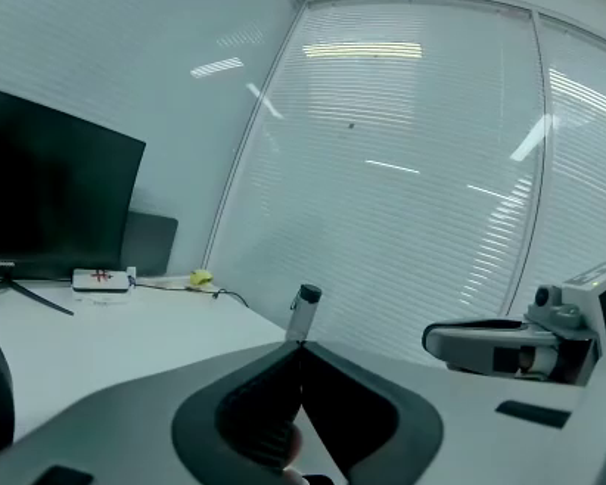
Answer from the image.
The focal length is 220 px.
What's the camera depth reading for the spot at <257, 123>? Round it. Approximately 38 inches.
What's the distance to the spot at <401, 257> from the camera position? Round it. Maybe 27 inches.
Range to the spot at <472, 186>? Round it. The spot at <472, 186> sits about 23 inches away.
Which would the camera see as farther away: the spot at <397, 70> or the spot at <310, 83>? The spot at <310, 83> is further away.
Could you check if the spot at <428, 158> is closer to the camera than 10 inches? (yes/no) no
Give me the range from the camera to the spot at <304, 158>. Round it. Depth: 34 inches.
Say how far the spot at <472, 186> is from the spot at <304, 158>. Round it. roughly 24 inches
